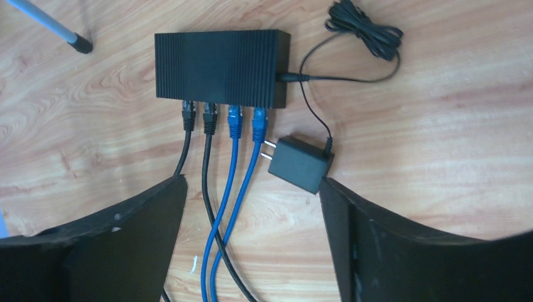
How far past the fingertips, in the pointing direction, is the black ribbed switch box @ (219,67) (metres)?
Looks like 0.13 m.
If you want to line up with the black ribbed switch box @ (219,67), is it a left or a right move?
Hmm, left.
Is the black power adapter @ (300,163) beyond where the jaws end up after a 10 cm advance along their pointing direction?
No
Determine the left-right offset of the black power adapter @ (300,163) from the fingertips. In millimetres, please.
It comes to 37 mm to the right.
